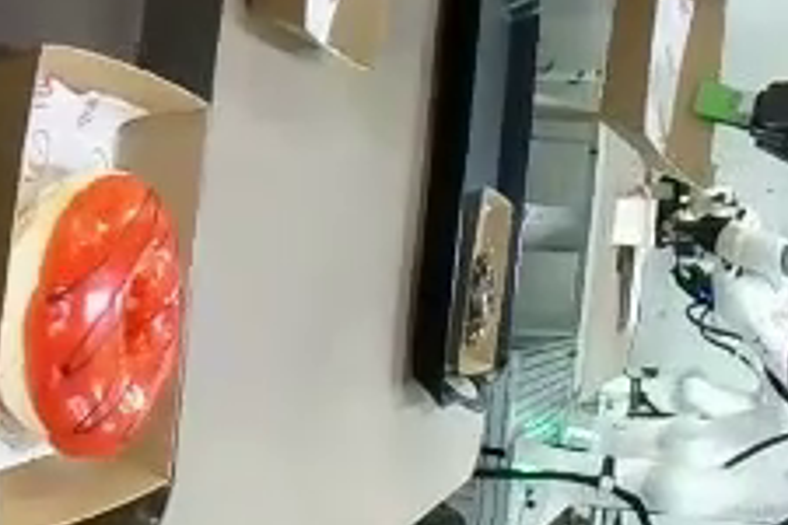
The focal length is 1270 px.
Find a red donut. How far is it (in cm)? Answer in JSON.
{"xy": [89, 316], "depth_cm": 39.1}
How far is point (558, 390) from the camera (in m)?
2.967
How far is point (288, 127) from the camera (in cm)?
65.7
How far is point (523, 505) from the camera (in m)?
2.741
